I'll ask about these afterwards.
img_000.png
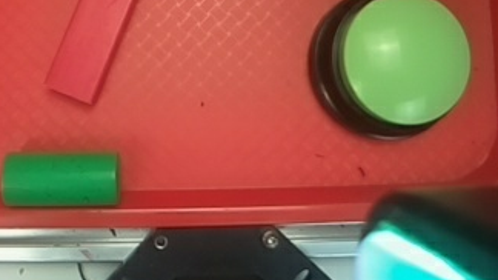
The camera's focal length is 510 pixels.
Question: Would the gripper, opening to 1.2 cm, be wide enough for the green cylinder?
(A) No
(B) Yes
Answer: A

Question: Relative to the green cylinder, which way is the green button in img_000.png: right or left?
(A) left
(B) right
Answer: B

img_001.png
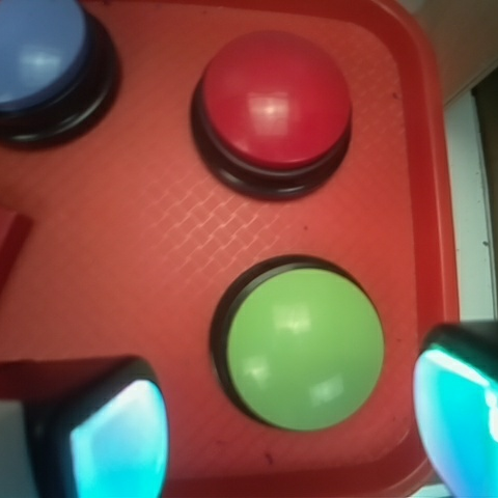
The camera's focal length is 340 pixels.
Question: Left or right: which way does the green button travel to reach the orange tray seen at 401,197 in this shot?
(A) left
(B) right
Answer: B

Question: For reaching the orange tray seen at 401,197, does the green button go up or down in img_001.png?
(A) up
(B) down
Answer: A

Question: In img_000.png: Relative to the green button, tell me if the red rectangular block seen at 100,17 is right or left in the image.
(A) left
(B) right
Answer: A

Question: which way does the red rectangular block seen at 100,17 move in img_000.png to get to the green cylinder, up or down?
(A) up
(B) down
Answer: B

